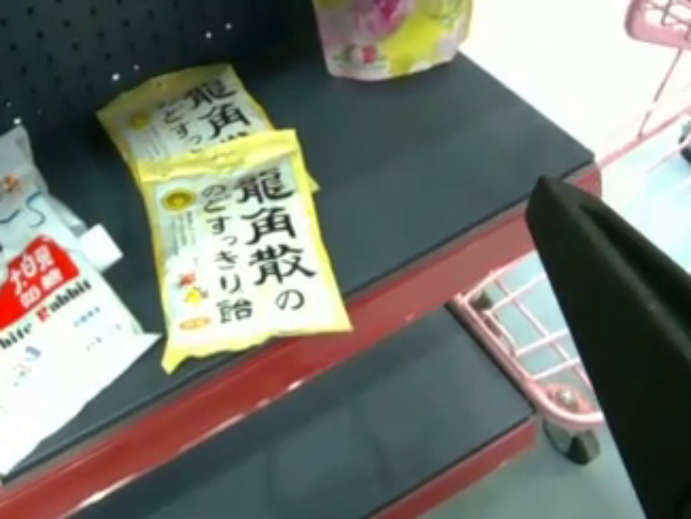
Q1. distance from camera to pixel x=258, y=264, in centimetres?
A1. 50.1 centimetres

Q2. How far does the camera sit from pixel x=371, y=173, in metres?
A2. 0.588 metres

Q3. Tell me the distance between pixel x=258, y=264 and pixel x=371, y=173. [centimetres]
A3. 14.0 centimetres

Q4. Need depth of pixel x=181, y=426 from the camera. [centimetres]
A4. 47.5 centimetres

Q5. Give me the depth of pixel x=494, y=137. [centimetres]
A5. 61.4 centimetres

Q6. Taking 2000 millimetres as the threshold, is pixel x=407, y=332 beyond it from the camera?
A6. No

